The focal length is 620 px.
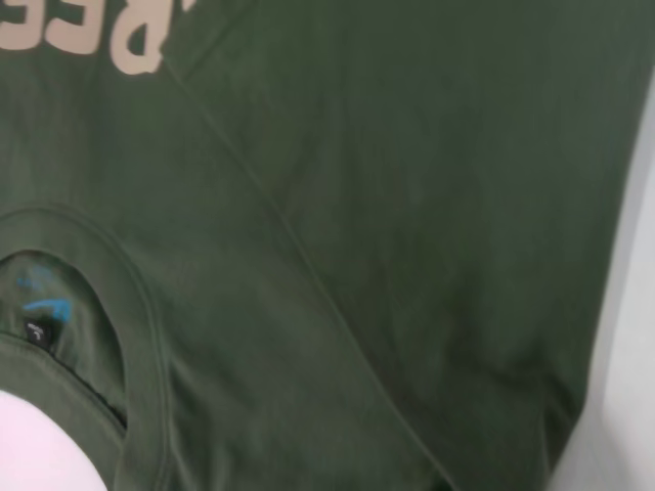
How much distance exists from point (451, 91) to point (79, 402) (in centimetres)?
21.4

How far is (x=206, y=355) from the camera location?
0.826 ft

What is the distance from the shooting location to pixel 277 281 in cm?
23.5

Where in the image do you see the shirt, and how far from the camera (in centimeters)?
(409, 204), 20.9 centimeters

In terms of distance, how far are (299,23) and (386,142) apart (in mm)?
59

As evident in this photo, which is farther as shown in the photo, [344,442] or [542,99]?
[344,442]

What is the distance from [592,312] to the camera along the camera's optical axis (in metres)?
0.183

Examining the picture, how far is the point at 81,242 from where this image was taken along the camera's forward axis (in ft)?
0.935

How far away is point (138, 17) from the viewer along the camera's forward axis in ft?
0.885

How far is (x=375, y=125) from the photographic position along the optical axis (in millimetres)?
216

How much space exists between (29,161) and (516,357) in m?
0.245

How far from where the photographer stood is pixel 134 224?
0.271m

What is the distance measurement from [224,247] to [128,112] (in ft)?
0.259

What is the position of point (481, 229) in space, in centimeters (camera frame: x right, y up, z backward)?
(4.7, 0.6, -19.6)

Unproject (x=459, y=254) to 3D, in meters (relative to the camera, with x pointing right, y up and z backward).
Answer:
(0.040, -0.002, -0.200)

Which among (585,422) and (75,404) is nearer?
(585,422)

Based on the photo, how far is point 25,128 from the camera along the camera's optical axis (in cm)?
30.5

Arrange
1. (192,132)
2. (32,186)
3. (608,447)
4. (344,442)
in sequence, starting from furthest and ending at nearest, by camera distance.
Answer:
1. (32,186)
2. (192,132)
3. (344,442)
4. (608,447)
